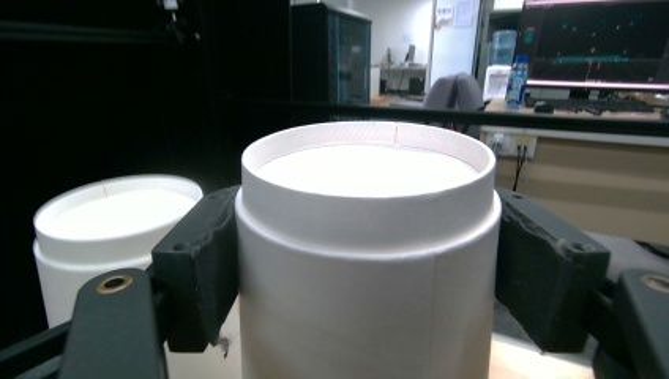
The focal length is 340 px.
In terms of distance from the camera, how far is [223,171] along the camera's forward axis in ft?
4.81

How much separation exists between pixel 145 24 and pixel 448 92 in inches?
111.75

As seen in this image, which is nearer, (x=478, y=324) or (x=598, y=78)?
(x=478, y=324)

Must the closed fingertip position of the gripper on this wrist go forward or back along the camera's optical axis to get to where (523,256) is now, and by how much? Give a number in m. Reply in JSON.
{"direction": "back", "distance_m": 0.034}

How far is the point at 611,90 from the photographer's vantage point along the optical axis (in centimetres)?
144.2

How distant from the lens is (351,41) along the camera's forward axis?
5.165 feet

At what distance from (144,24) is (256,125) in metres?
0.52

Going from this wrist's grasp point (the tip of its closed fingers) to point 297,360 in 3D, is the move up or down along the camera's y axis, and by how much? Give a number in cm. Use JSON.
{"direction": "down", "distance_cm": 2.9}

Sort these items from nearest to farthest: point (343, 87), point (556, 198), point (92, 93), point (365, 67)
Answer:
1. point (92, 93)
2. point (556, 198)
3. point (343, 87)
4. point (365, 67)

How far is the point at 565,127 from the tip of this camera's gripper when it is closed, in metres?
1.01

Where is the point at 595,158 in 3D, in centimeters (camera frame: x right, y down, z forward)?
(93.6, -10.9, 121.5)

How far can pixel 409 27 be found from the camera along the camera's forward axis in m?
4.94

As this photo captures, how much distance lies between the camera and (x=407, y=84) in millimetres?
5175

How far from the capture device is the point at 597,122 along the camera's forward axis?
867 mm

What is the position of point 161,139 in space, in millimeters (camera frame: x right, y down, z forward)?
(-655, -188, 1302)

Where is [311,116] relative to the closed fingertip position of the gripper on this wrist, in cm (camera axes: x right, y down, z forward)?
(-9.5, -29.1, 122.6)

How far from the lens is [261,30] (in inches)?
47.88

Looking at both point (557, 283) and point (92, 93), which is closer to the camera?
point (557, 283)

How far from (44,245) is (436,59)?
504.3 centimetres

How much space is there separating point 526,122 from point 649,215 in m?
0.69

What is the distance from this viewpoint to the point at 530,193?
1336 mm

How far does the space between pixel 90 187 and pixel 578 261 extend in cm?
17.6

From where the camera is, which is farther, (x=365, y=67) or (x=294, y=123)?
(x=365, y=67)

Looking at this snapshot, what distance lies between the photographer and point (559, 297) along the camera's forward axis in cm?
6.9

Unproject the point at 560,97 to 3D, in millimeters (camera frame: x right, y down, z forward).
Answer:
(1035, -419, 1550)

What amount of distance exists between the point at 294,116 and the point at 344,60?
1.345ft

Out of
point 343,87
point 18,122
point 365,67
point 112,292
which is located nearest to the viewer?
point 112,292
